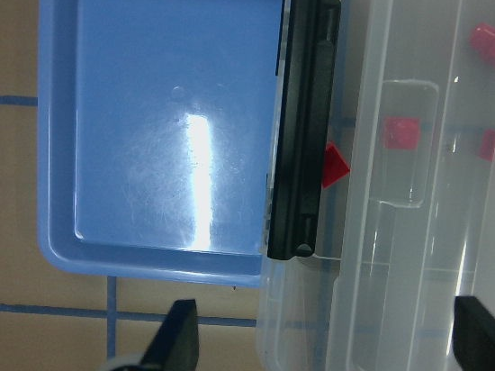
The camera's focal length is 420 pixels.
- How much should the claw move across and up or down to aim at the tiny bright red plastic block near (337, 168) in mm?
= 30 to the right, 19 up
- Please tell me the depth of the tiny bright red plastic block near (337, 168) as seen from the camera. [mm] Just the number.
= 392
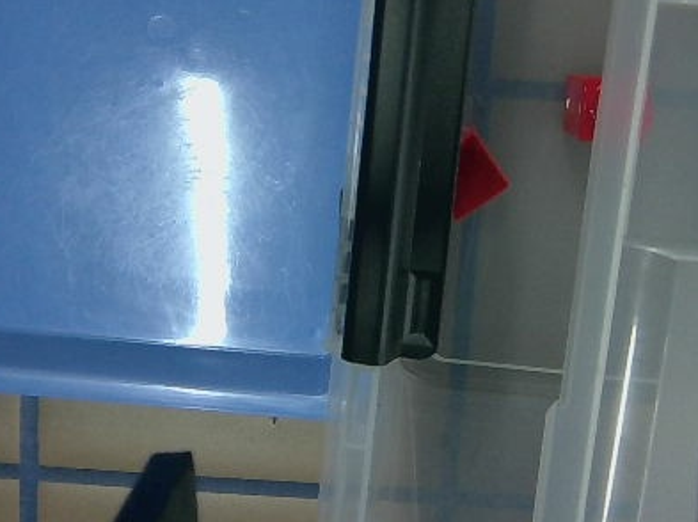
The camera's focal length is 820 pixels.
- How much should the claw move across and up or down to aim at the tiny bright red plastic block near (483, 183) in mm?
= 34 to the right, 26 up
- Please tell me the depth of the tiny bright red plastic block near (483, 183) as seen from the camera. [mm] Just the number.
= 383
